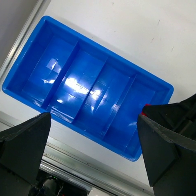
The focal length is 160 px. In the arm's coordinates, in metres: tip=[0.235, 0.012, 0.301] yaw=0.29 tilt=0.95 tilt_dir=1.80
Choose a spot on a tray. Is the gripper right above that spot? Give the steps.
Tray: at (21, 61)
Where the gripper would land: (88, 112)
Gap right in the image ≈ -0.152 m
Gap up in the image ≈ 0.111 m
Image right, in the arm's axes = (cos(yaw), sin(yaw)) = (cos(0.29), sin(0.29)) = (0.958, 0.286)
Image up, in the arm's axes = (-sin(yaw), cos(yaw)) = (-0.286, 0.958)
Move = gap right × image right + gap up × image up = -0.152 × (0.958, 0.286) + 0.111 × (-0.286, 0.958) = (-0.177, 0.063) m
Target = tip + move = (0.235, 0.012) + (-0.177, 0.063) = (0.058, 0.075) m
Distance to move = √((-0.177)² + 0.063²) = 0.188 m
Lined up (within 0.02 m)? 0.188 ≥ 0.02, so no
